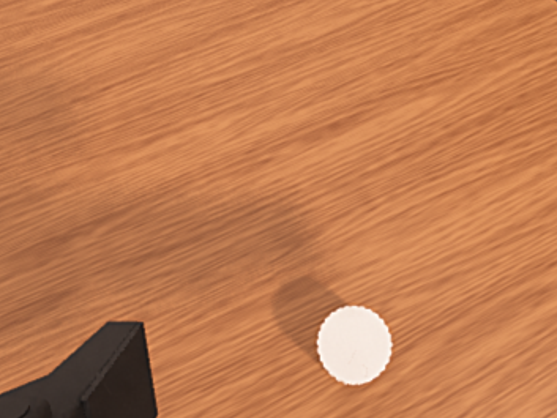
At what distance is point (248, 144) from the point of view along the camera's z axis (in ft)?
0.69

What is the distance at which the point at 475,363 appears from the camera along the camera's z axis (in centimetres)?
15.4

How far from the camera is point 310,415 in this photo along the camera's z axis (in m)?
0.16

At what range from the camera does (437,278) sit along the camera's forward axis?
0.17 meters

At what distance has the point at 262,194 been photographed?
198 mm

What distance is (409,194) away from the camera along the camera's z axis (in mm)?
187

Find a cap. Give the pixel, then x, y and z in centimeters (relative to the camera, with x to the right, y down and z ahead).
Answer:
(354, 344), at (2.7, 4.7, 14.1)

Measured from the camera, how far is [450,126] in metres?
0.20

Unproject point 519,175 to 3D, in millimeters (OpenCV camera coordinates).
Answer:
(114, -16, 182)

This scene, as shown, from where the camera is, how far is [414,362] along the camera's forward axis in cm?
15.8

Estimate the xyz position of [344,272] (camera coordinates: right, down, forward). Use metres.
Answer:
(0.029, 0.027, 0.177)
